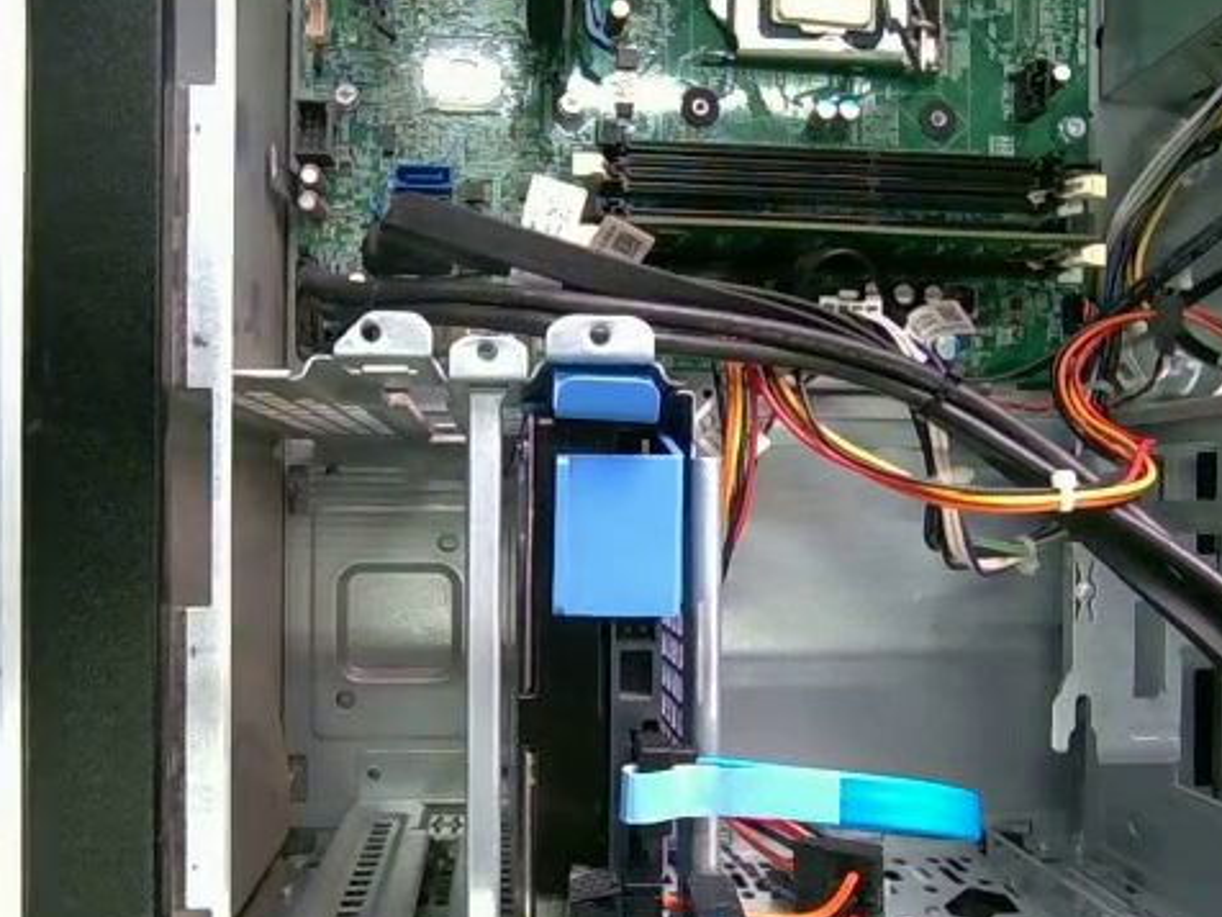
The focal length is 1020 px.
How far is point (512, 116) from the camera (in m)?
0.303
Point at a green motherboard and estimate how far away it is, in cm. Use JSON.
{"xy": [424, 70], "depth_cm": 30.1}
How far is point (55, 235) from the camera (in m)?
0.140
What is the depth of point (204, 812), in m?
0.149
